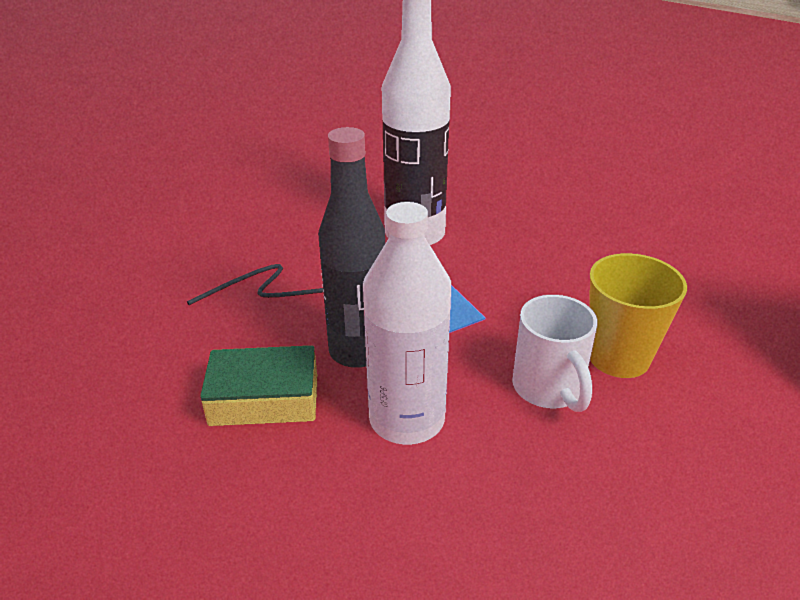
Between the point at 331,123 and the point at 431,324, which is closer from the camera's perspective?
the point at 431,324

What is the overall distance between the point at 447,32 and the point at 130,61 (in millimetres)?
654

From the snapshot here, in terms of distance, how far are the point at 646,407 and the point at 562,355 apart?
0.354ft

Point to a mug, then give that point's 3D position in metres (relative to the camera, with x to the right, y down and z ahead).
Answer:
(555,359), at (0.135, 0.052, 0.616)

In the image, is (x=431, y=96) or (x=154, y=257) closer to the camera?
(x=431, y=96)

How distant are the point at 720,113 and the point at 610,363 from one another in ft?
2.320

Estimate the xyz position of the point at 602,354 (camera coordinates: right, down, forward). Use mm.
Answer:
(193, 52, 676)

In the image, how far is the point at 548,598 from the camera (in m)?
0.506

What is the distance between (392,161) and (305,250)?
154 mm

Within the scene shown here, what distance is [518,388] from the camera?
66.4 centimetres

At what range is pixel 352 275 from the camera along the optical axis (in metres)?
0.629

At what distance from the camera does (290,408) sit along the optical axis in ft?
2.059

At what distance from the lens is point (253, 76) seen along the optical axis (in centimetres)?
132.6

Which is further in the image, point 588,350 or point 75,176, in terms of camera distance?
point 75,176

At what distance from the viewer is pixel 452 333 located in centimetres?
73.7

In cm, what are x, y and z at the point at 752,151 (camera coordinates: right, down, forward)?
(52.9, -22.3, 106.6)

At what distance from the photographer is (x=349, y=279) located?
2.072ft

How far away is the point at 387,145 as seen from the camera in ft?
2.636
